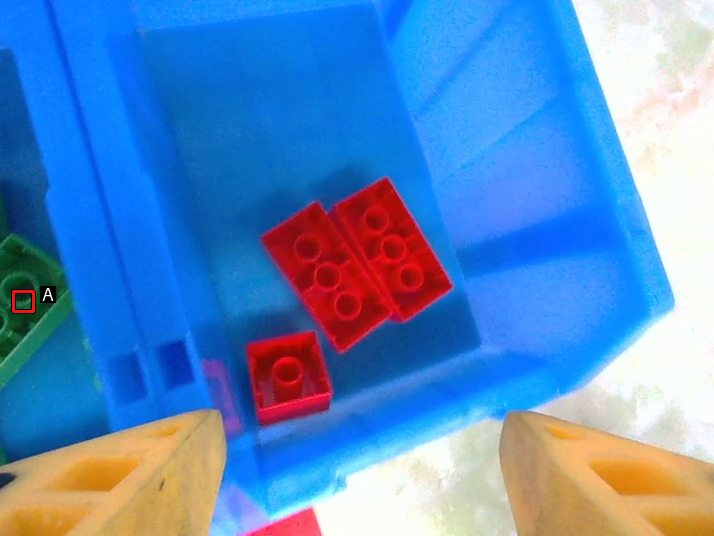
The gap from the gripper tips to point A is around 15.7 centimeters.
